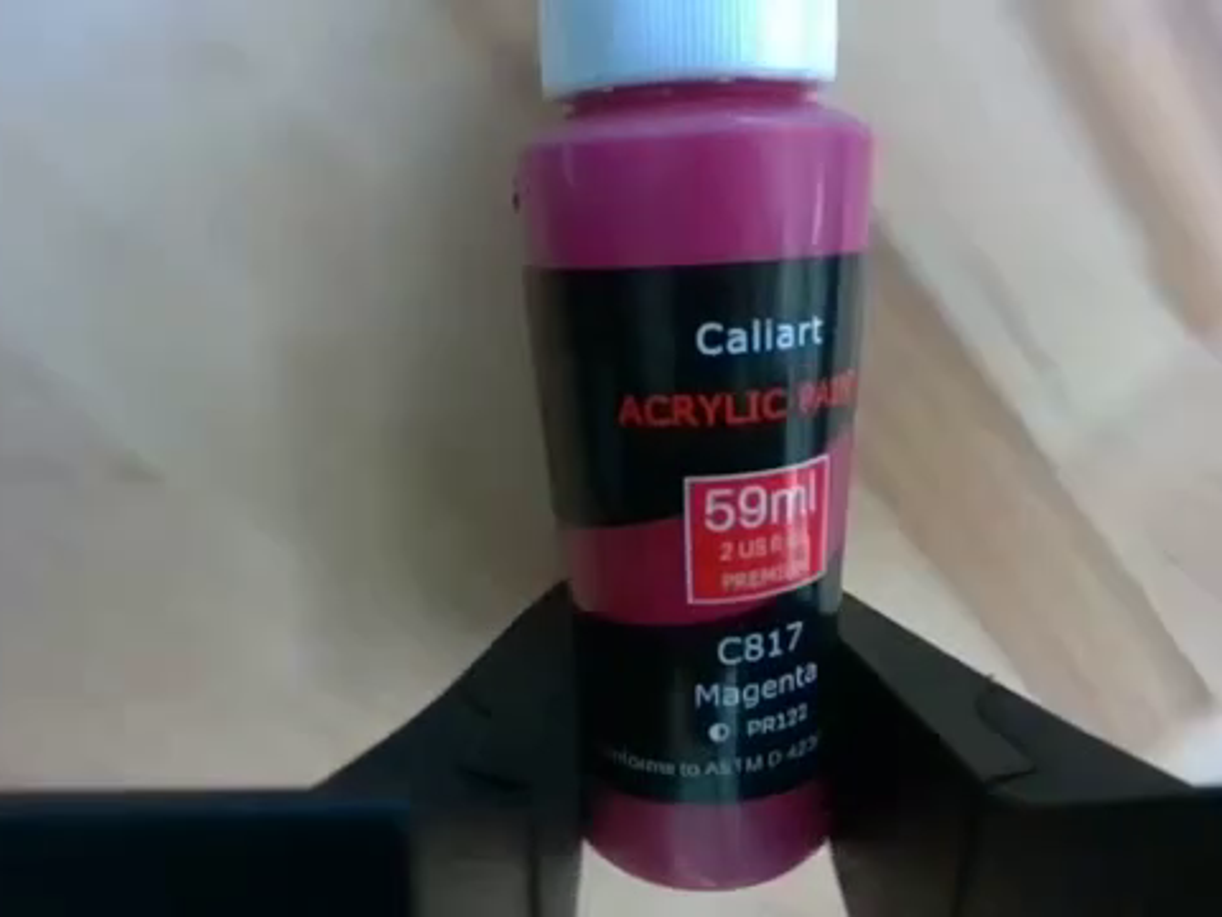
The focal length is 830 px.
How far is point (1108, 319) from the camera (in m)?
0.109
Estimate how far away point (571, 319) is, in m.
0.073
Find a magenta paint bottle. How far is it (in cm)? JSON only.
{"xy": [696, 434], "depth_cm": 7.1}
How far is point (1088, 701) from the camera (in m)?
0.125
